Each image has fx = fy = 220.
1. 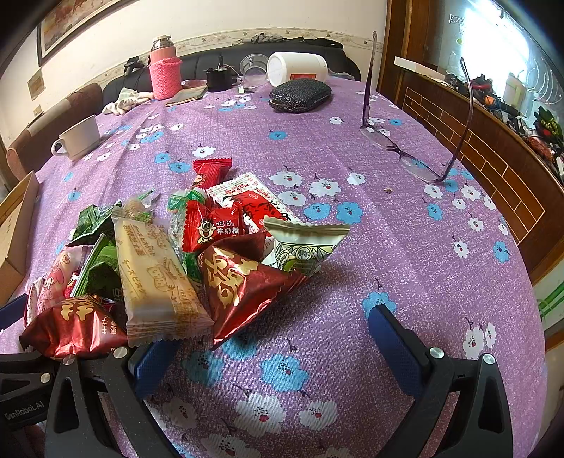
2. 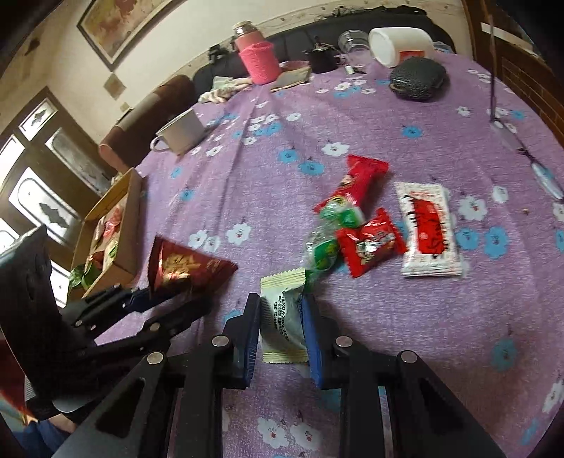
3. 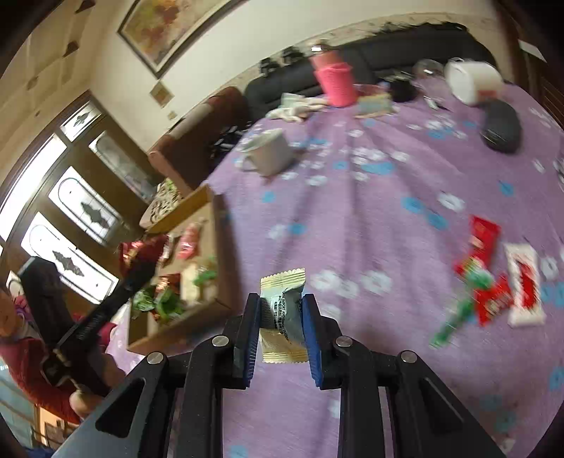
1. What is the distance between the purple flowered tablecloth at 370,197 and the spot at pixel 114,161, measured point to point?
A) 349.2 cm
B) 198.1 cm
A)
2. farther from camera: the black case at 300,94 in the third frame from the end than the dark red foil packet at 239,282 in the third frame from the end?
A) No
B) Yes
B)
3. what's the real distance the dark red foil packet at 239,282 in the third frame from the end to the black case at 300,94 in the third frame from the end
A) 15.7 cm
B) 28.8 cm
B)
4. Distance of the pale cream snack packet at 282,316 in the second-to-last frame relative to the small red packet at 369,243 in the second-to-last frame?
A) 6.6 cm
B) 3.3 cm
A)
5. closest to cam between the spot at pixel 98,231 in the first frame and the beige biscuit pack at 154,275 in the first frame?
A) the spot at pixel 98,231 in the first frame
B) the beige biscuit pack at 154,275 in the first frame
B)
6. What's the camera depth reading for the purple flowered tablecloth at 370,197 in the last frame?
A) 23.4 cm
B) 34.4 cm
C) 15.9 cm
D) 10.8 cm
A)
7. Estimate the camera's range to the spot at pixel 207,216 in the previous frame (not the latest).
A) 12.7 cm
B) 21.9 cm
B)
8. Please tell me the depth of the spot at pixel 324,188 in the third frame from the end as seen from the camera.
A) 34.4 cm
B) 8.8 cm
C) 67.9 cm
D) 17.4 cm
D)
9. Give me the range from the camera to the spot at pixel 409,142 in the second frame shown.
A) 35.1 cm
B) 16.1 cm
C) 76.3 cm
B)
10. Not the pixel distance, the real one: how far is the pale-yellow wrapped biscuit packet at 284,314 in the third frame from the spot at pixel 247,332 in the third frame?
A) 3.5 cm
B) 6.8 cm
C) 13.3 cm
A)
